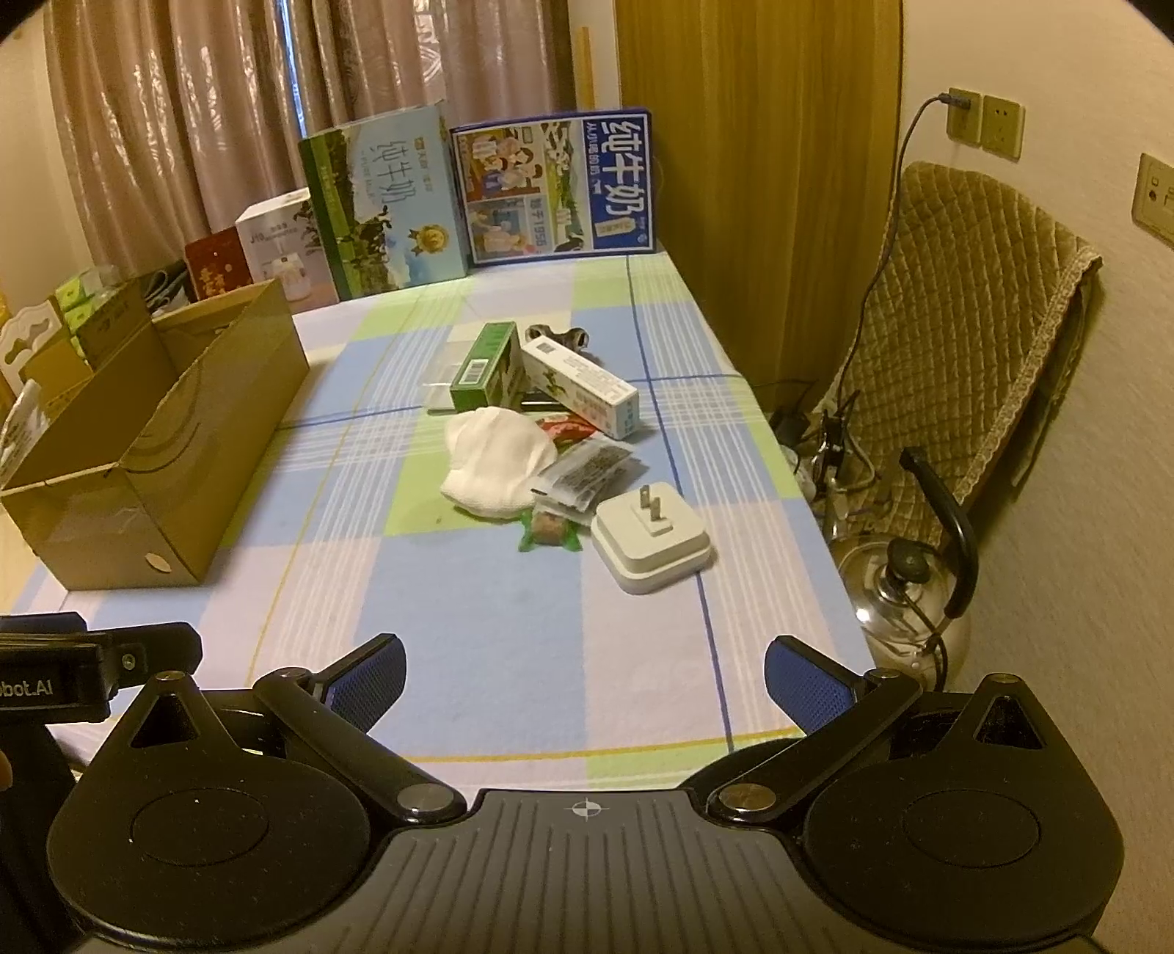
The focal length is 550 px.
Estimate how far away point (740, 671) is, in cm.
29.5
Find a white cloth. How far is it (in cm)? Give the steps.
Position in the image: (499, 448)
Opposite edges: (465, 509), (516, 412)
Apparent size = sqrt((516 - 465)^2 + (509 - 412)^2) = 110 px
Real size ≈ 8.2 cm
Depth = focal length * real size / apparent size = 550 * 8.2 / 110 = 41.0 cm
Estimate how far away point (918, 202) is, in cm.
64.7
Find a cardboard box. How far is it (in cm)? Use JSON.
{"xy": [128, 492], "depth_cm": 29.4}
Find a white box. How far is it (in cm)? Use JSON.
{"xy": [593, 392], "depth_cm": 43.7}
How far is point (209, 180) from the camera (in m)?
1.22
